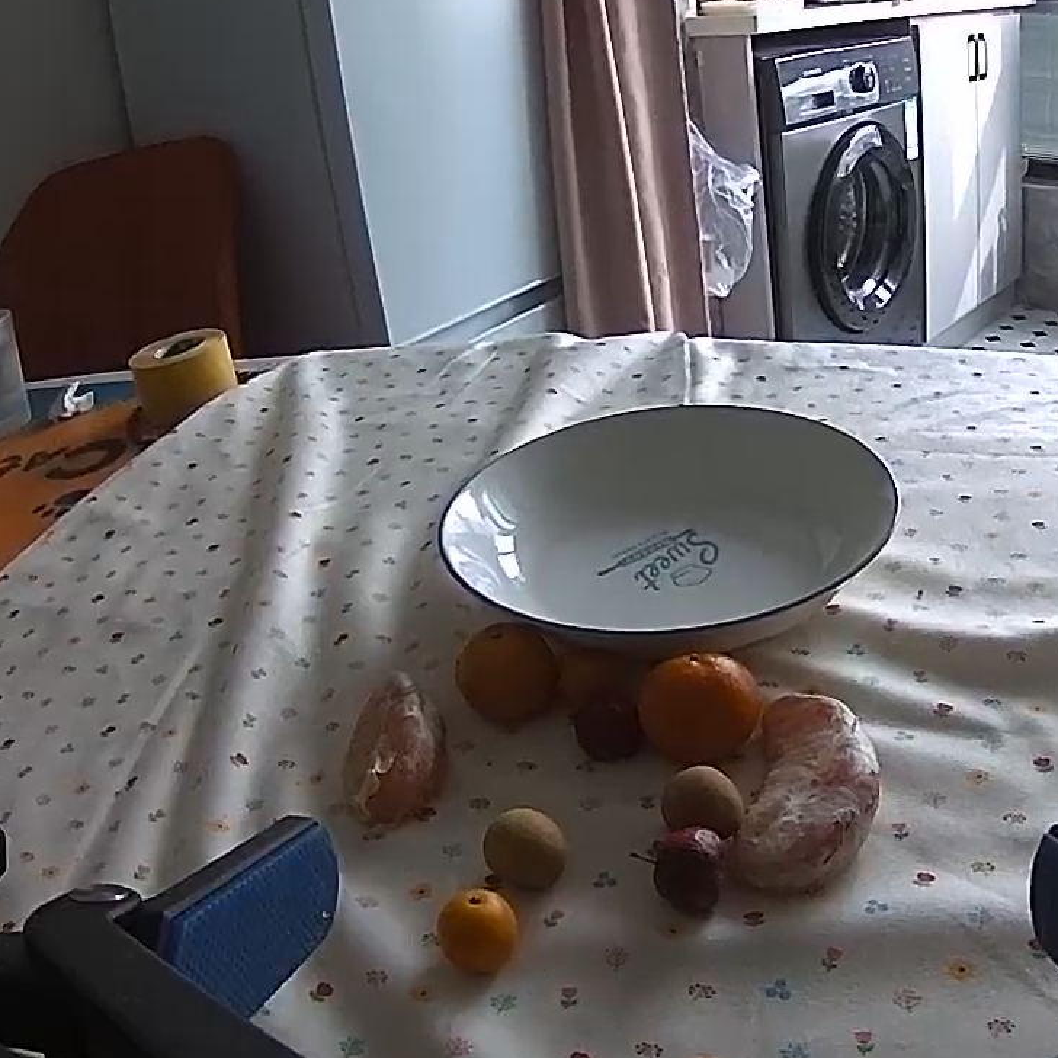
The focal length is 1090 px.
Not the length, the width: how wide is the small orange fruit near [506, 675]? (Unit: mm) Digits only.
39
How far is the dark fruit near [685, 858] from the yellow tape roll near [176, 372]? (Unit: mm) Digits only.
597
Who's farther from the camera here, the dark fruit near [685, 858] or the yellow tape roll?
yellow tape roll
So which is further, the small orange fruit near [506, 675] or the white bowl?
white bowl
